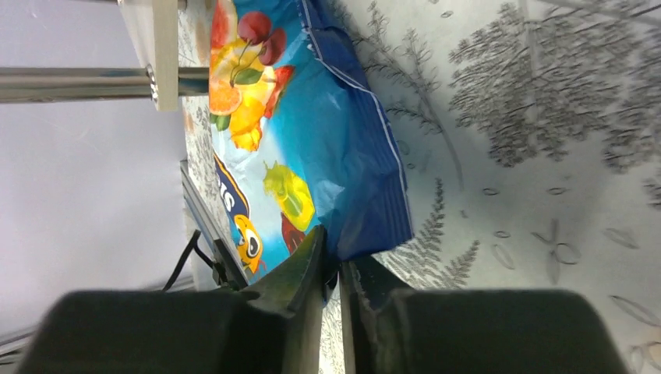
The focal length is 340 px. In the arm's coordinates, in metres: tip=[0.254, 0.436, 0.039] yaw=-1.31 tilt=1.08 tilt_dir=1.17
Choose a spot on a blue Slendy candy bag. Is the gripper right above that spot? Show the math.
Blue Slendy candy bag: at (309, 163)
Where the gripper would land: (386, 217)
Error right in the image ≈ -0.006 m
Error up in the image ≈ 0.032 m
Image right, in the arm's axes = (cos(yaw), sin(yaw)) = (cos(-1.31), sin(-1.31)) = (0.258, -0.966)
Image up, in the arm's axes = (-sin(yaw), cos(yaw)) = (0.966, 0.258)
Move = error right × image right + error up × image up = -0.006 × (0.258, -0.966) + 0.032 × (0.966, 0.258) = (0.029, 0.014) m
Goal = tip + move = (0.254, 0.436) + (0.029, 0.014) = (0.283, 0.450) m
Distance to move = √(0.029² + 0.014²) = 0.032 m
Lined up (within 0.02 m)? 0.032 ≥ 0.02, so no
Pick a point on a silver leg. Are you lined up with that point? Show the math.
Silver leg: at (30, 85)
Where the gripper would land: (386, 217)
Error right in the image ≈ -0.176 m
Error up in the image ≈ 0.065 m
Image right, in the arm's axes = (cos(yaw), sin(yaw)) = (cos(-1.31), sin(-1.31)) = (0.258, -0.966)
Image up, in the arm's axes = (-sin(yaw), cos(yaw)) = (0.966, 0.258)
Move = error right × image right + error up × image up = -0.176 × (0.258, -0.966) + 0.065 × (0.966, 0.258) = (0.017, 0.187) m
Goal = tip + move = (0.254, 0.436) + (0.017, 0.187) = (0.271, 0.623) m
Distance to move = √(0.017² + 0.187²) = 0.188 m
Lined up (within 0.02 m)? 0.188 ≥ 0.02, so no
